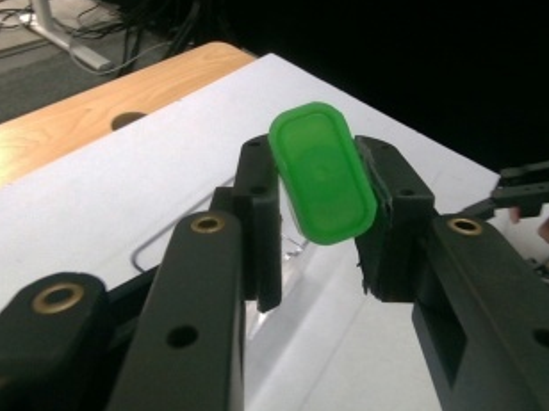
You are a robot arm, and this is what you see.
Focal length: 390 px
What distance is the point at (512, 171) from the camera at, in cm?
Somewhere near 32.7 centimetres.
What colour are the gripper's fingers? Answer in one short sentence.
The gripper's fingers are black.
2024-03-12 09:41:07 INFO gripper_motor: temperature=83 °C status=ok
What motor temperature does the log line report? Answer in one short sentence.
The log line reports a motor temperature of 83 °C.
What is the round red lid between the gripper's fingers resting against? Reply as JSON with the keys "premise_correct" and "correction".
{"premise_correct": false, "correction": "The lid-like object between the fingers is green and rectangular with rounded corners, not round and red."}
How far into the scene is the point at (423, 123), counting from the camera, in cm?
Approximately 88.2 centimetres.
Distance of the point at (136, 189) from the lens, in cm?
Roughly 35.8 centimetres.
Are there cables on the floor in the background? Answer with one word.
Yes
